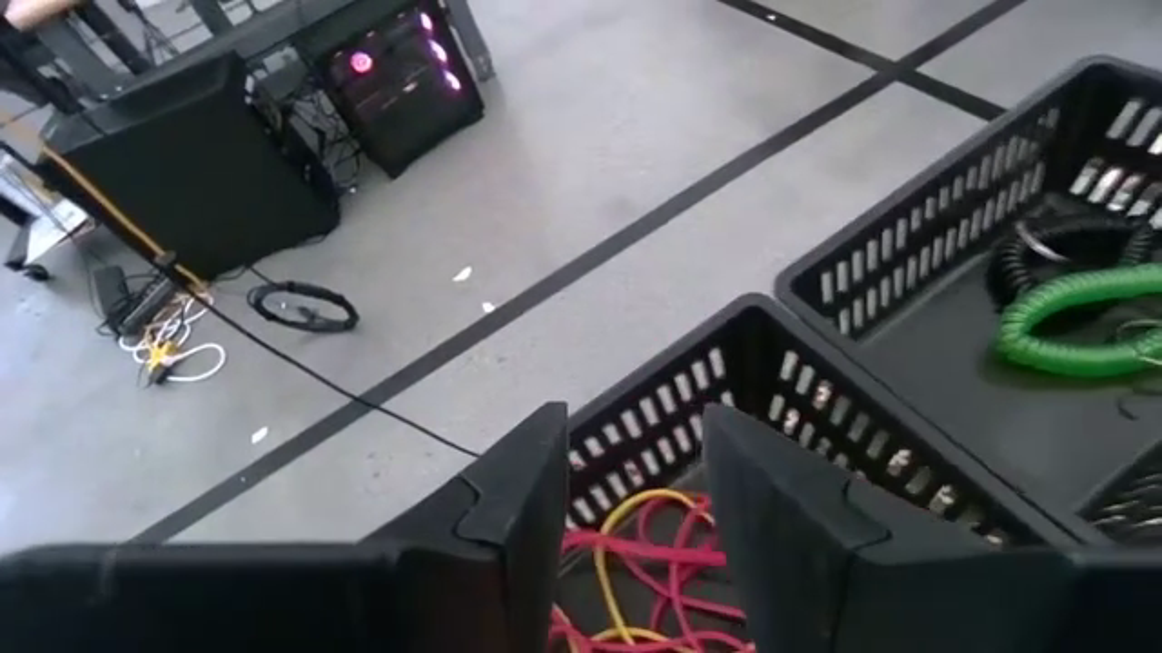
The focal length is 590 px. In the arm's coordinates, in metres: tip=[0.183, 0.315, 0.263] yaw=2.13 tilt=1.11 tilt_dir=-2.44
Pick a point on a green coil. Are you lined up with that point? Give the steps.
Green coil: at (1072, 318)
Spot straight below the gripper: (711, 605)
Offset right in the picture ≈ 0.140 m
Offset up in the picture ≈ 0.082 m
Picture right, in the arm's axes = (cos(yaw), sin(yaw)) = (cos(2.13), sin(2.13)) = (-0.531, 0.848)
Picture up, in the arm's axes = (-sin(yaw), cos(yaw)) = (-0.848, -0.531)
Move = offset right × picture right + offset up × picture up = 0.140 × (-0.531, 0.848) + 0.082 × (-0.848, -0.531) = (-0.144, 0.075) m
Target = tip + move = (0.183, 0.315) + (-0.144, 0.075) = (0.039, 0.390) m
Distance to move = √((-0.144)² + 0.075²) = 0.162 m
Lined up (within 0.02 m)? 0.162 ≥ 0.02, so no
